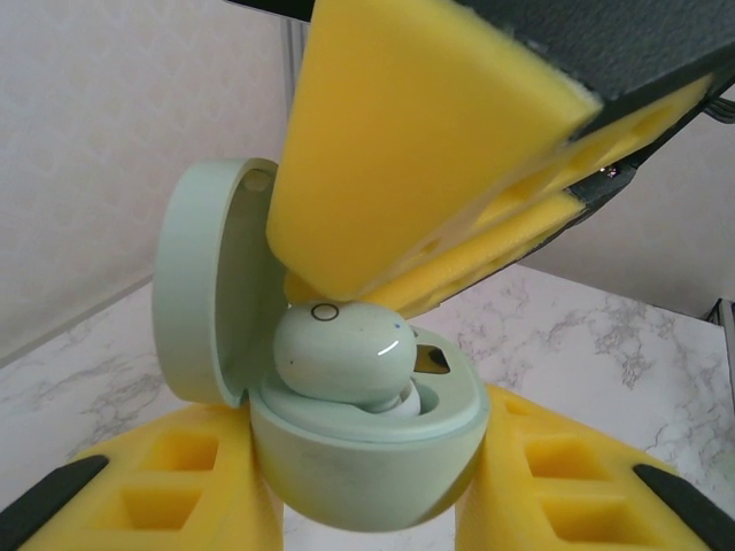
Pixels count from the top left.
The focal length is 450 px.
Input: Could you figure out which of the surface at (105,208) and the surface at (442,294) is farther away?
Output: the surface at (105,208)
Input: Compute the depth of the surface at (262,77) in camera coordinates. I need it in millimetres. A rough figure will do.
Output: 741 mm from the camera.
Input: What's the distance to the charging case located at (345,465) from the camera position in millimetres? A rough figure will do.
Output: That's 56 mm.
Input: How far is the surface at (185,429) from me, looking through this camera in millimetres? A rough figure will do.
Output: Looks like 66 mm.
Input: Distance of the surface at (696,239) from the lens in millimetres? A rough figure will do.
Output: About 612 mm.
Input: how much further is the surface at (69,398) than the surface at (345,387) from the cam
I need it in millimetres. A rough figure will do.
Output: It's 397 mm farther away.
